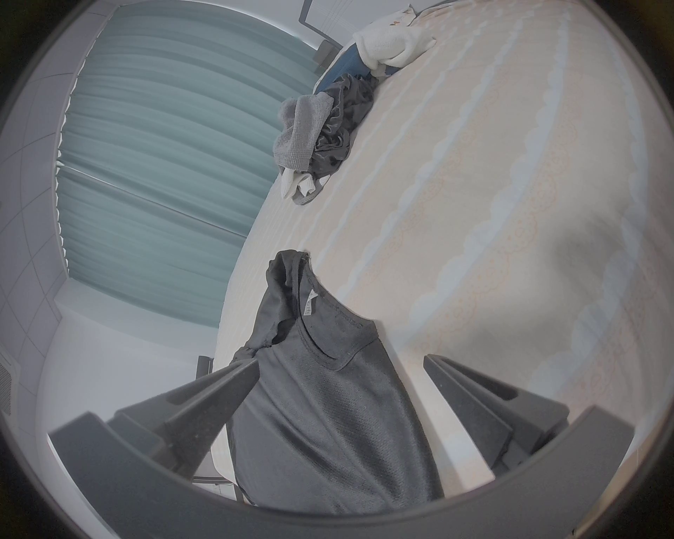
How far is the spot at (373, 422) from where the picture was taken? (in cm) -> 10.0 cm.
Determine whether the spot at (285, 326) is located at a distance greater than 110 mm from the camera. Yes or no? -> Yes.
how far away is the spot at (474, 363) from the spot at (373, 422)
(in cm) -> 7.6 cm.
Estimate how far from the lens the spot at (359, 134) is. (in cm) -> 27.8 cm.
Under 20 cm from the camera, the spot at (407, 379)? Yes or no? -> Yes.
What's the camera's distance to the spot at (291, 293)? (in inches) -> 10.5 in.
